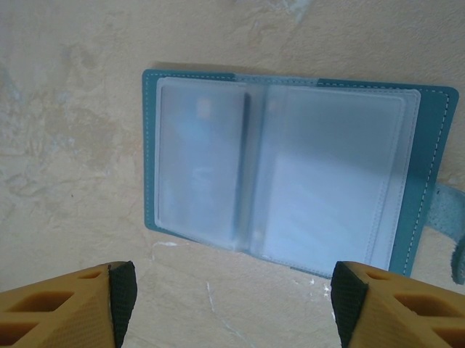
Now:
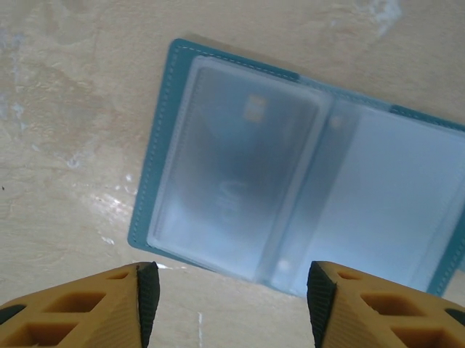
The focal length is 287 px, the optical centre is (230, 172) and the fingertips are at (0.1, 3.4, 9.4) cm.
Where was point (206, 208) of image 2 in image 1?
[188, 192]
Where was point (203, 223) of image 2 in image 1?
[188, 205]
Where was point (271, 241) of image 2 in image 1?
[241, 214]
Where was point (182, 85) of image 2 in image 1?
[154, 103]
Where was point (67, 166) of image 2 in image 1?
[103, 175]
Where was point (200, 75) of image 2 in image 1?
[163, 92]
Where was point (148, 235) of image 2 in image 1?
[155, 219]
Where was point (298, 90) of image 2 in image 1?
[232, 87]
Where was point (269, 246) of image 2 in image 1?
[241, 218]
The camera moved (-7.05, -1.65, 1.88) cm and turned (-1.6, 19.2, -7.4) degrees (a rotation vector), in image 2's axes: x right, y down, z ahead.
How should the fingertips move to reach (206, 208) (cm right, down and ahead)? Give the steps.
Match in image 1: (188, 192)
Lens distortion: small
Corrected for the turn = (188, 192) rotated by (1.6, -19.2, 7.4) degrees = (79, 173)
Disparity in x = 79 - 206 = -127 px
Pixels from centre = 79 - 230 = -151 px
Depth = (focal length * move right - pixels from centre * move ahead) / disparity = (287 * (-7.05) - (-151) * 1.88) / (-127) = (-2023.35 - (-283.88)) / (-127) = -1739.47 / (-127) = 13.7 cm
Right of the camera = (x - centre x) * depth / focal length = (206 - 230) * 13.7 / 287 = -1.1 cm
Down from the camera = (y - centre y) * depth / focal length = (208 - 172) * 13.7 / 287 = 1.7 cm
From the fingertips = (right, down, depth) - fingertips = (-1.1, 1.7, 13.7) - (0.1, 3.4, 9.4) = (-1.2, -1.7, 4.3) cm
Between the fingers? no
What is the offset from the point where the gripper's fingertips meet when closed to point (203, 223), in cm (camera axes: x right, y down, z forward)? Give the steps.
Match in image 1: (188, 205)
Lens distortion: small
Corrected for the turn = (188, 205) rotated by (1.6, -19.2, 7.4) degrees = (77, 187)
Disparity in x = 77 - 203 = -126 px
Pixels from centre = 77 - 230 = -153 px
Depth = (focal length * move right - pixels from centre * move ahead) / disparity = (287 * (-7.05) - (-153) * 1.88) / (-126) = (-2023.35 - (-287.64)) / (-126) = -1735.71 / (-126) = 13.8 cm
Right of the camera = (x - centre x) * depth / focal length = (203 - 230) * 13.8 / 287 = -1.3 cm
Down from the camera = (y - centre y) * depth / focal length = (223 - 172) * 13.8 / 287 = 2.5 cm
From the fingertips = (right, down, depth) - fingertips = (-1.3, 2.5, 13.8) - (0.1, 3.4, 9.4) = (-1.4, -0.9, 4.4) cm
Between the fingers? no
